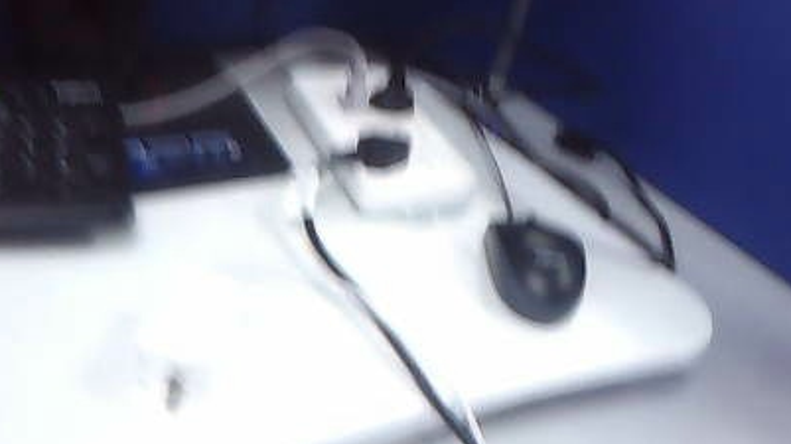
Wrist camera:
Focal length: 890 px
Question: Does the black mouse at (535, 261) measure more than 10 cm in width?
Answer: No

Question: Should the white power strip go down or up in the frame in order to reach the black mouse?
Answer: Down

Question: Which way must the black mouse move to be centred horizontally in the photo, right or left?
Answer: Left

